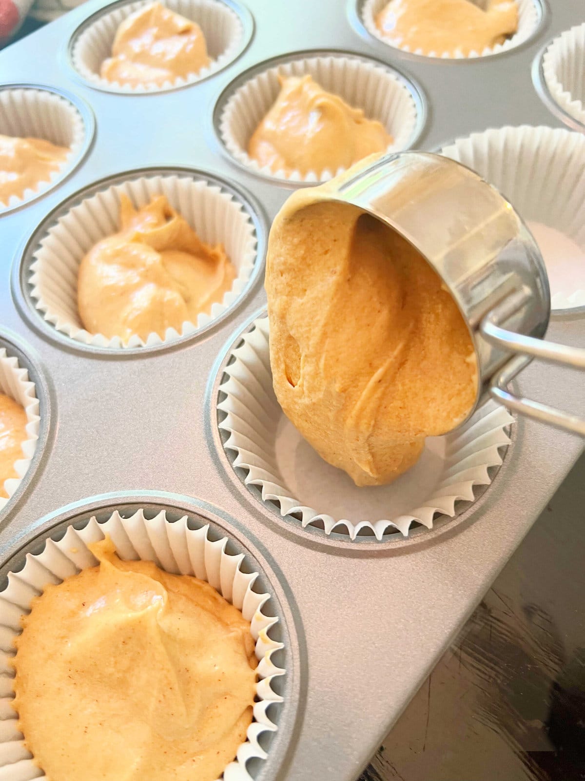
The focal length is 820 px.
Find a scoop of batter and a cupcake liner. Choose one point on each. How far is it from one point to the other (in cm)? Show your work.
Scoop of batter: at (362, 338), depth ~ 16.6 cm
Cupcake liner: at (330, 484), depth ~ 21.2 cm
Offset across the image ~ 3.5 cm
Depth offset = 21.2 - 16.6 = 4.6 cm
Distance = sqrt(offset across the image**2 + depth offset**2) = sqrt(3.5**2 + 4.6**2) = 5.8 cm
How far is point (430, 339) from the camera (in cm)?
16.1
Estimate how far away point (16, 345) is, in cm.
21.6
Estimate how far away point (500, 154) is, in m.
0.25
